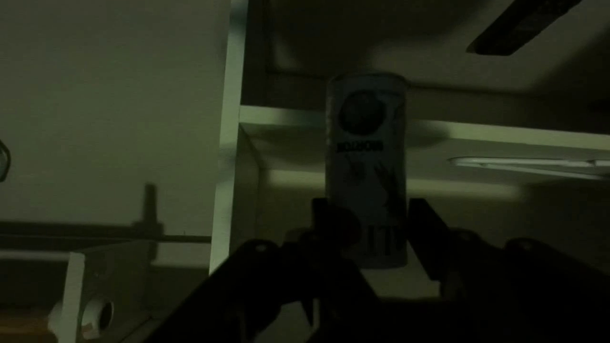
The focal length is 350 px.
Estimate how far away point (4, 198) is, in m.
0.628
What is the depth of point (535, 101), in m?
0.714
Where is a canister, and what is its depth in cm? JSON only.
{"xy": [366, 171], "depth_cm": 15.6}
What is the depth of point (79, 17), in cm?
65.2
